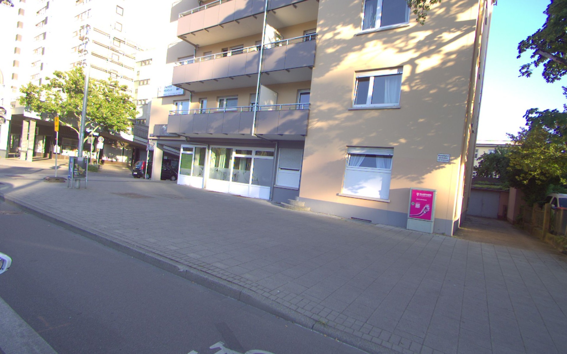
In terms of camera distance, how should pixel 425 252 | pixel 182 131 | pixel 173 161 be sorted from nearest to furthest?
pixel 425 252 → pixel 182 131 → pixel 173 161

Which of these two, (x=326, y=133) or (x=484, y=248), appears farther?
(x=326, y=133)

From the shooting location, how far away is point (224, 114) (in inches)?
663

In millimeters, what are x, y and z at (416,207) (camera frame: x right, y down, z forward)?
(4238, 709, 9346)

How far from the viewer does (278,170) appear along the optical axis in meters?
14.7

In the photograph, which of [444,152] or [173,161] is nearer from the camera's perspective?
[444,152]

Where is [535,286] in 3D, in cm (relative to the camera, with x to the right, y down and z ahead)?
(441, 172, 513)

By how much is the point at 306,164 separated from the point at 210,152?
25.9 ft

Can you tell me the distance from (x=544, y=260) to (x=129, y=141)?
4242 cm

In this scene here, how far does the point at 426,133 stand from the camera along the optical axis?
377 inches

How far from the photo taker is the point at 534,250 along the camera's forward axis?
830 centimetres

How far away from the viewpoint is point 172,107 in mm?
19616

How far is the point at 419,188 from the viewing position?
369 inches

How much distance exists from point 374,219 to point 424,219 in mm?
1721

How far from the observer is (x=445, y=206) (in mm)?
9227

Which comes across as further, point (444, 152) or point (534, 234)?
point (534, 234)

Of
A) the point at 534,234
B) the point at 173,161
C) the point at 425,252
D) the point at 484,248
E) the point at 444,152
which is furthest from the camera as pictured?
the point at 173,161

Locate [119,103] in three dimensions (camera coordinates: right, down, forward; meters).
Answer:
(-18.91, -8.89, 33.28)

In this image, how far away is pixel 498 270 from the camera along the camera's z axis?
5.92 m

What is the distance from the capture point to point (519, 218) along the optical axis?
17.4m

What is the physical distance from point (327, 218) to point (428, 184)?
3.50 metres

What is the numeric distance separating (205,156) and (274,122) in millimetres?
6724

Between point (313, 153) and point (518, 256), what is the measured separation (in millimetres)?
7229
